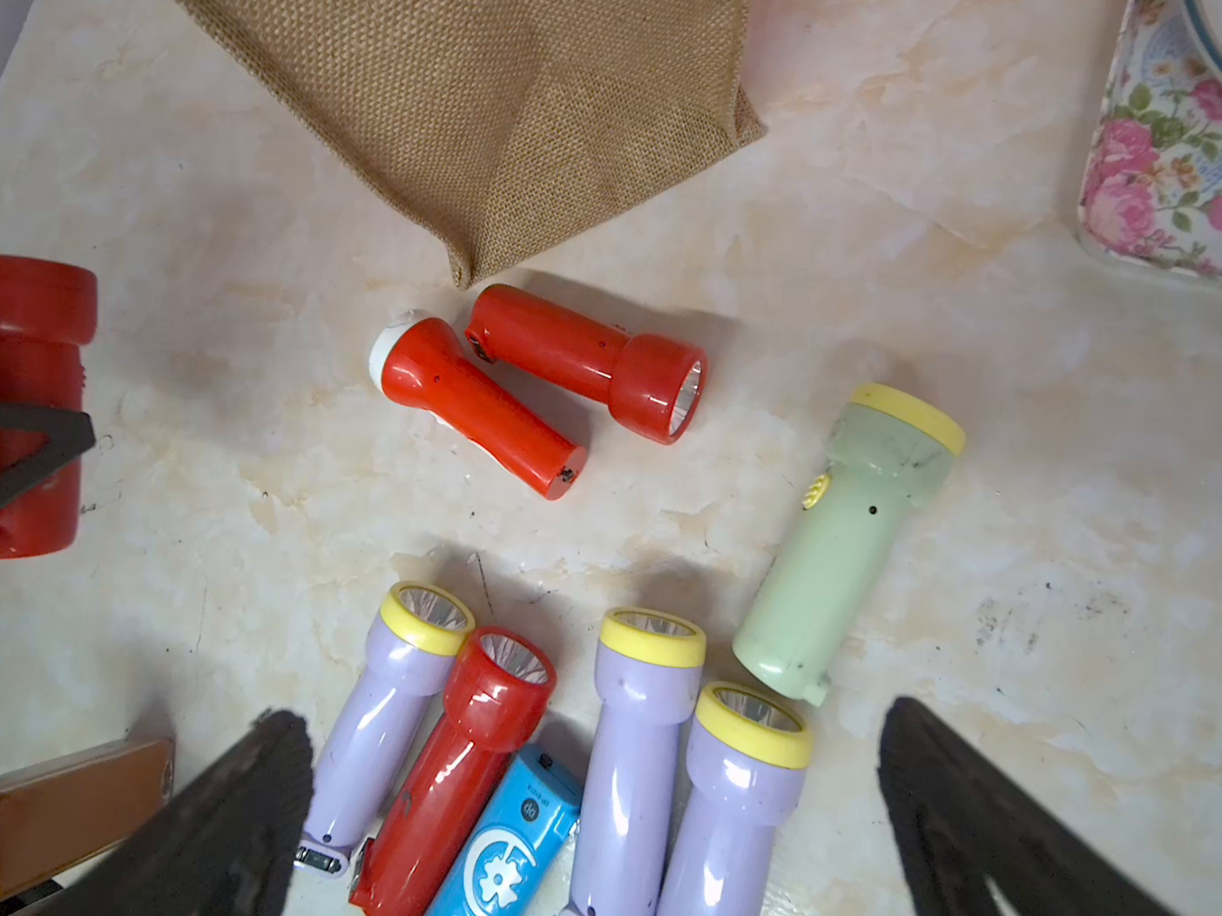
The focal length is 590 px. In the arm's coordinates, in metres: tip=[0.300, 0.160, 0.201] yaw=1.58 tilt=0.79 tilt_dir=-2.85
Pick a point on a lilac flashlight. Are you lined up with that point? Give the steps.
Lilac flashlight: pixel (647, 669)
Going straight down, the gripper lands at: (703, 651)
Error right in the image ≈ -0.021 m
Error up in the image ≈ -0.006 m
Image right, in the arm's axes = (cos(yaw), sin(yaw)) = (cos(1.58), sin(1.58)) = (-0.009, 1.000)
Image up, in the arm's axes = (-sin(yaw), cos(yaw)) = (-1.000, -0.009)
Move = error right * image right + error up * image up = -0.021 * (-0.009, 1.000) + (-0.006) * (-1.000, -0.009) = (0.006, -0.021) m
Target = tip + move = (0.300, 0.160) + (0.006, -0.021) = (0.306, 0.139) m
Distance to move = sqrt(0.006^2 + (-0.021)^2) = 0.022 m
Lined up (within 0.02 m)? 0.022 >= 0.02, so no
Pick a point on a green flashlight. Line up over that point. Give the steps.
Green flashlight: pixel (891, 447)
Going straight down, the gripper lands at: (703, 651)
Error right in the image ≈ 0.079 m
Error up in the image ≈ 0.074 m
Image right, in the arm's axes = (cos(yaw), sin(yaw)) = (cos(1.58), sin(1.58)) = (-0.009, 1.000)
Image up, in the arm's axes = (-sin(yaw), cos(yaw)) = (-1.000, -0.009)
Move = error right * image right + error up * image up = 0.079 * (-0.009, 1.000) + 0.074 * (-1.000, -0.009) = (-0.075, 0.078) m
Target = tip + move = (0.300, 0.160) + (-0.075, 0.078) = (0.225, 0.238) m
Distance to move = sqrt((-0.075)^2 + 0.078^2) = 0.108 m
Already lined up (within 0.02 m)? 0.108 >= 0.02, so no
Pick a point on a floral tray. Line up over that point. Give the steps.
Floral tray: pixel (1205, 197)
Going straight down, the gripper lands at: (703, 651)
Error right in the image ≈ 0.222 m
Error up in the image ≈ 0.177 m
Image right, in the arm's axes = (cos(yaw), sin(yaw)) = (cos(1.58), sin(1.58)) = (-0.009, 1.000)
Image up, in the arm's axes = (-sin(yaw), cos(yaw)) = (-1.000, -0.009)
Move = error right * image right + error up * image up = 0.222 * (-0.009, 1.000) + 0.177 * (-1.000, -0.009) = (-0.179, 0.220) m
Target = tip + move = (0.300, 0.160) + (-0.179, 0.220) = (0.121, 0.380) m
Distance to move = sqrt((-0.179)^2 + 0.220^2) = 0.284 m
Already lined up (within 0.02 m)? 0.284 >= 0.02, so no
